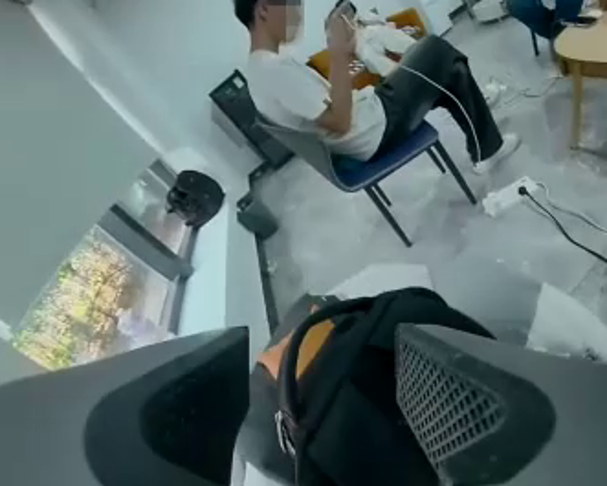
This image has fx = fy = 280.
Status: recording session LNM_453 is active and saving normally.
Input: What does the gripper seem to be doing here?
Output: Probably handling a black bag
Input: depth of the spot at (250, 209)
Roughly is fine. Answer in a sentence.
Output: The spot at (250, 209) appears at a camera distance of 2.3 meters.
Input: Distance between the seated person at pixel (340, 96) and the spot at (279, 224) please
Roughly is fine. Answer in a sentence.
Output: The real-world distance between the seated person at pixel (340, 96) and the spot at (279, 224) is approximately 1.7 meters.
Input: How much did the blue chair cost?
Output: Can't tell from the photo
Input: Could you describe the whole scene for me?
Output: This is a tilted view of a bright room with a grey floor, pale walls and a window on the left. A person in a white top and dark trousers sits on a blue chair, with a white power strip on the floor nearby. A black item with a strap and buckle is in the foreground between the gripper's jaws.
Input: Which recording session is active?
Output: LNM_453
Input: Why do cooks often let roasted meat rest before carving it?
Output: Resting helps the meat hold on to more of its juices when it is cut.
